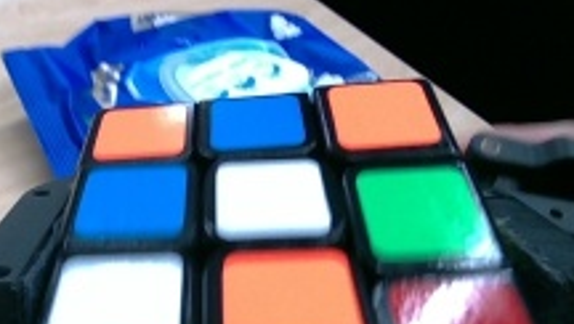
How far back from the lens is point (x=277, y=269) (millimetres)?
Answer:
72 millimetres.
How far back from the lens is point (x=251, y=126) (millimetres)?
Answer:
92 millimetres.
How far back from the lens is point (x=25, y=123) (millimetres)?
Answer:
269 millimetres.
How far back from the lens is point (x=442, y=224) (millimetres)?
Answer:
78 millimetres.
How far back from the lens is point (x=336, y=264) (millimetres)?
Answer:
73 millimetres.
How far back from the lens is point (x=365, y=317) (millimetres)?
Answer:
68 millimetres.
